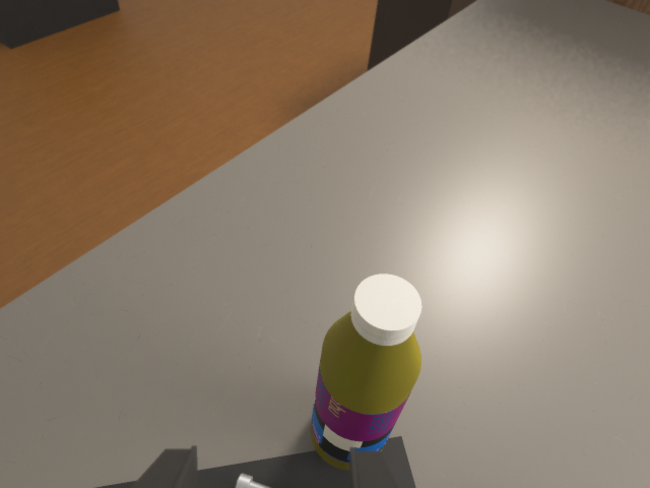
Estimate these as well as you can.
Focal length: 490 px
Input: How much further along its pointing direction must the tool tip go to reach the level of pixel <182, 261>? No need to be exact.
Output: 31 cm.
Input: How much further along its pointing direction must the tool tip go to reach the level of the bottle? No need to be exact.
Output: 12 cm.
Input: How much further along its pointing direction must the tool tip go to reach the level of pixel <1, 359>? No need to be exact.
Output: 24 cm.
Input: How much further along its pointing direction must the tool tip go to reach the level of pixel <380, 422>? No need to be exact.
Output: 14 cm.
